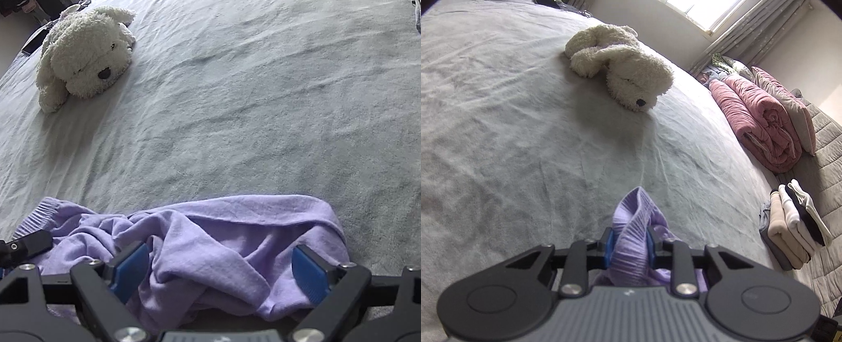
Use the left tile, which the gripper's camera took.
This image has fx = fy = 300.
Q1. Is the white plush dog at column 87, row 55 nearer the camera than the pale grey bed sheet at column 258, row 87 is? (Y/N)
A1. N

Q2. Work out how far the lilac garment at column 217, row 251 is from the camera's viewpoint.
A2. 142 millimetres

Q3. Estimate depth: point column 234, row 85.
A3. 298 millimetres

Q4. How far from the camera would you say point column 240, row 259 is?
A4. 140 millimetres

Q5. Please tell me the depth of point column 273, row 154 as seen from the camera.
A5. 223 millimetres

